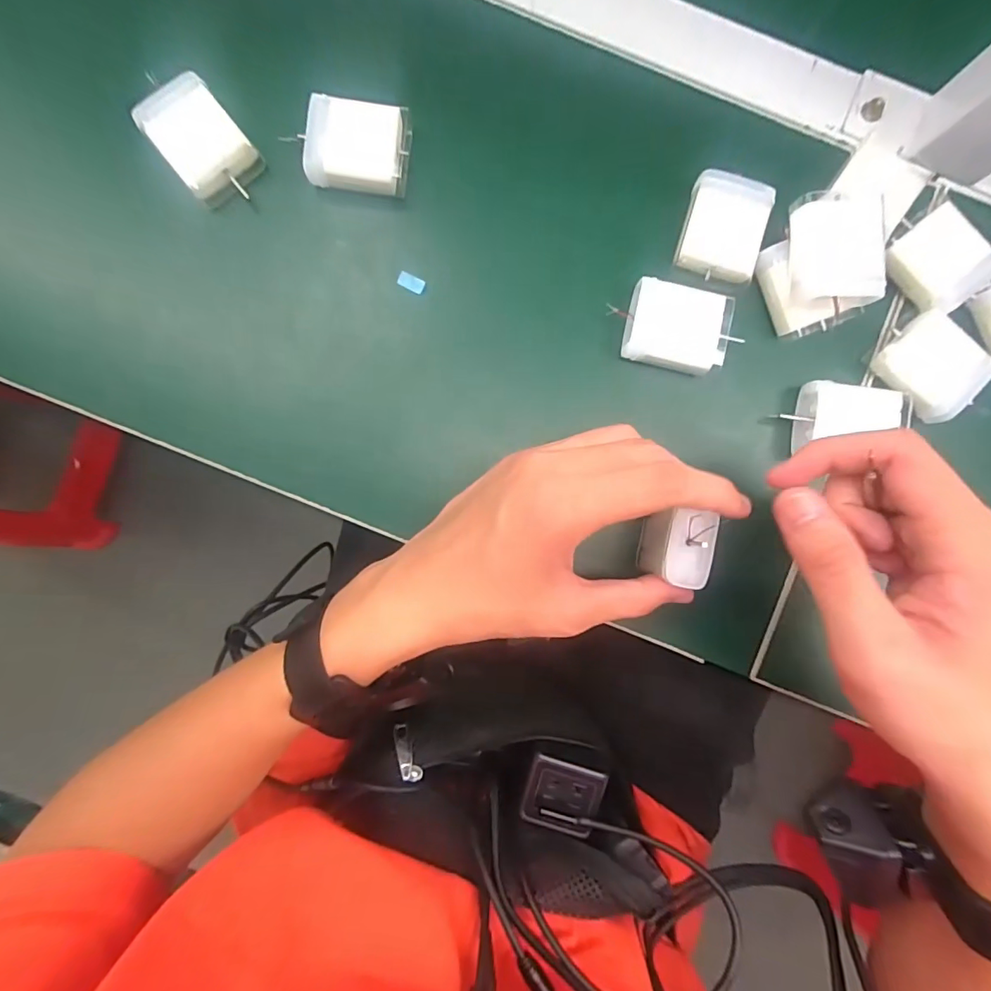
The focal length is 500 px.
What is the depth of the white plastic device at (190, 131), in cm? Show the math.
Opposite edges: (159, 86), (248, 199)
Physical size: about 7.5 cm
Apparent size = sqrt((248 - 159)^2 + (199 - 86)^2) = 144 px
Depth = focal length * physical size / apparent size = 500 * 7.5 / 144 = 26.0 cm
